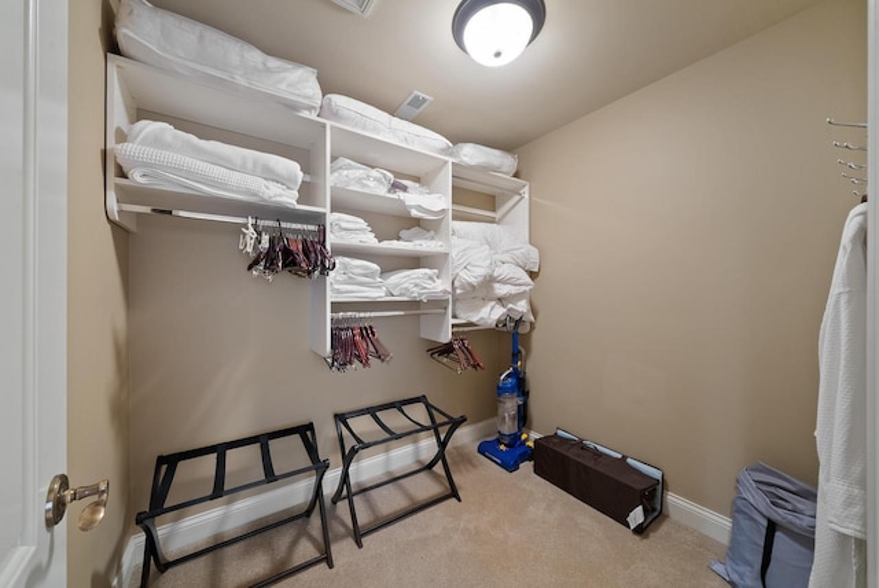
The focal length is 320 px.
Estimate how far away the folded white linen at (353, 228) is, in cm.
176.3
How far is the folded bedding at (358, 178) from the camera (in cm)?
179.4
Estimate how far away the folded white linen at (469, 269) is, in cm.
210.5
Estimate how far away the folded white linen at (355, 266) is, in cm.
177.7
